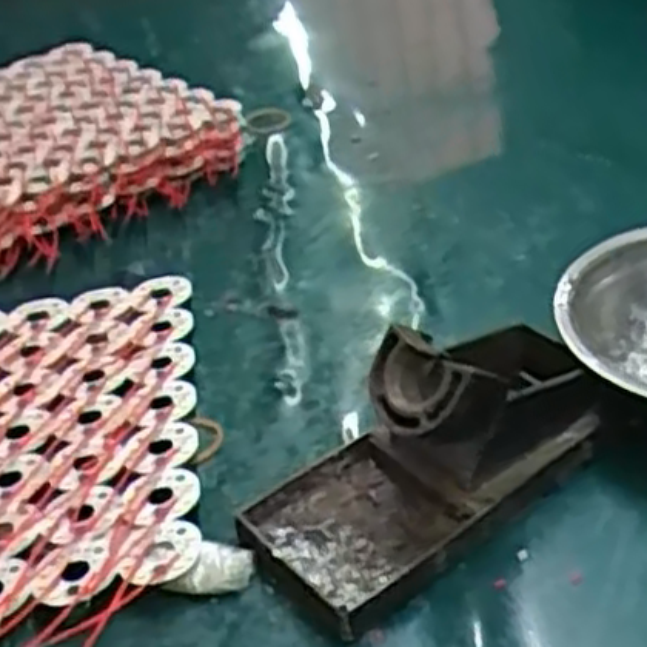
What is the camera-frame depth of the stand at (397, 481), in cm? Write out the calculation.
Opposite edges: (268, 577), (564, 346)
Real span parallel to the image plane ≈ 14.3 cm
Span in pixels = √((564 - 268)² + (577 - 346)²) = 375 px
Focal length ≈ 1050 px
Distance = focal length × real span / span in pixels = 1050 × 14.3 / 375 = 40.0 cm
